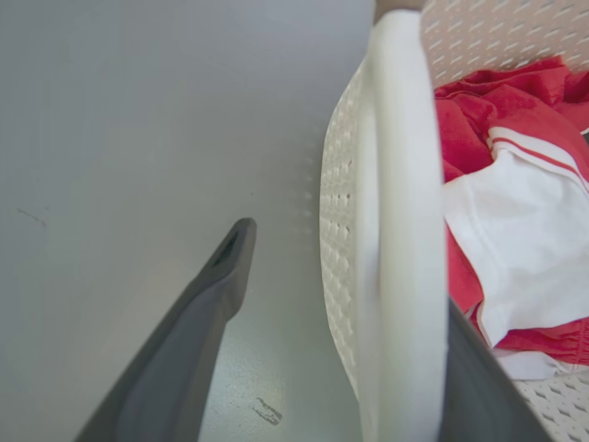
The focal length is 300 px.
From where the picture was taken, the surface at x=459, y=266 is about 14cm away.
The picture puts the surface at x=466, y=204 at a depth of 14cm.
Between the surface at x=561, y=197 and the surface at x=302, y=388, the one more in the foreground is the surface at x=561, y=197.
The estimated distance from the surface at x=561, y=197 to the surface at x=32, y=303 is 31cm.
The surface at x=551, y=174 sits 14cm from the camera.
In camera coordinates, the surface at x=32, y=303 has a depth of 19cm.
The surface at x=94, y=295 lies at roughly 20cm from the camera.
